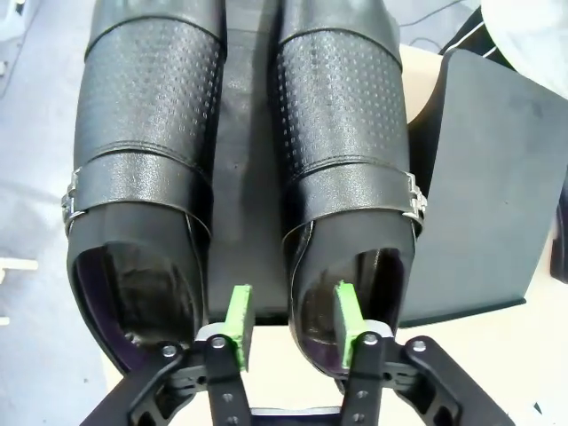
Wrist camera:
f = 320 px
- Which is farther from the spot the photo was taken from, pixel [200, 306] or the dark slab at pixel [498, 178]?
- The dark slab at pixel [498, 178].
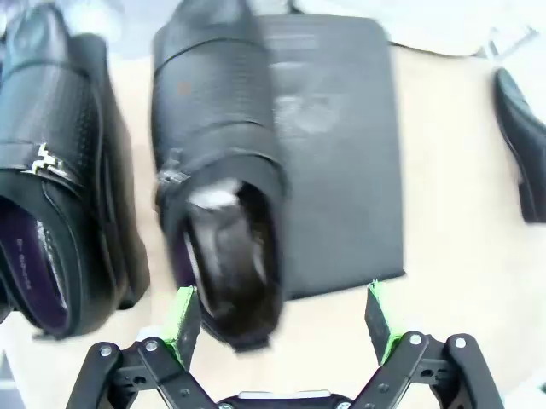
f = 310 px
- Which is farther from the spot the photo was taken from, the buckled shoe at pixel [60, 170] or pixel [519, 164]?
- Pixel [519, 164].
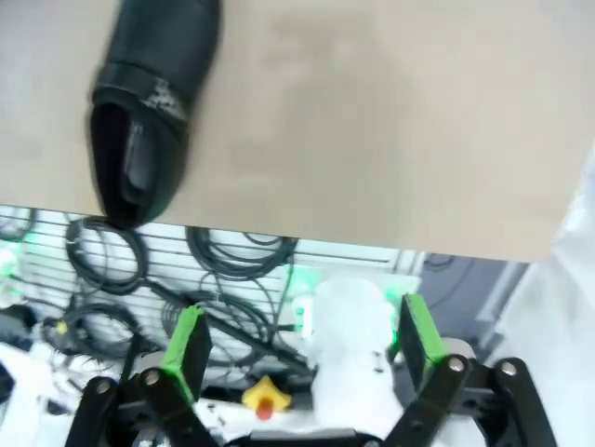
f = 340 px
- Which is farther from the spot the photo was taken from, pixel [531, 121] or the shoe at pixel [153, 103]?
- Pixel [531, 121].
